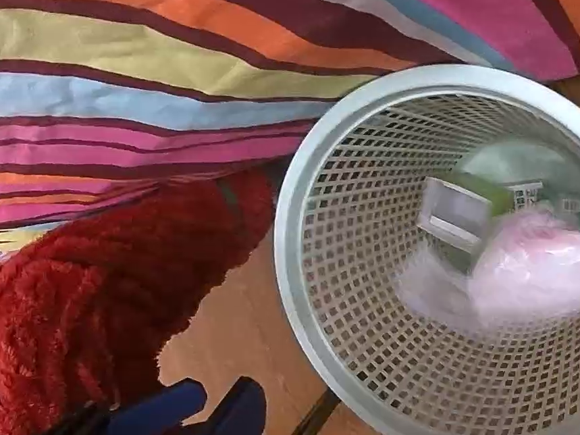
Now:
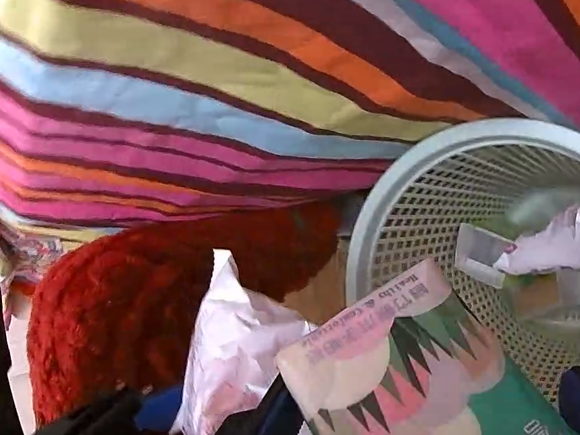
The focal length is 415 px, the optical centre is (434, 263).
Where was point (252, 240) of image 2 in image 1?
[181, 223]
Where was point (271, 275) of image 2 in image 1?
[207, 257]
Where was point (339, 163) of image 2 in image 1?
[252, 131]
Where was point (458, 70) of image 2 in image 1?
[361, 6]
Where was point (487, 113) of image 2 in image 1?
[413, 60]
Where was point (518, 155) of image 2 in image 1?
[459, 107]
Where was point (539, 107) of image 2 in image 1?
[475, 50]
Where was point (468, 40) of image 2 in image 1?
out of view
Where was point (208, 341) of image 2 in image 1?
moved
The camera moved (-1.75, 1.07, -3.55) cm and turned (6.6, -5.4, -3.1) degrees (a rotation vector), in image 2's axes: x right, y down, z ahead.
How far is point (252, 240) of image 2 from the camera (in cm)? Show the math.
Same point in image 1: (181, 223)
Lens distortion: too large to triangulate
Depth by eye ≈ 36.1 cm
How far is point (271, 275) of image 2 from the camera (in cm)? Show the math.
Same point in image 1: (207, 257)
Lens distortion: too large to triangulate
Depth by eye ≈ 38.1 cm
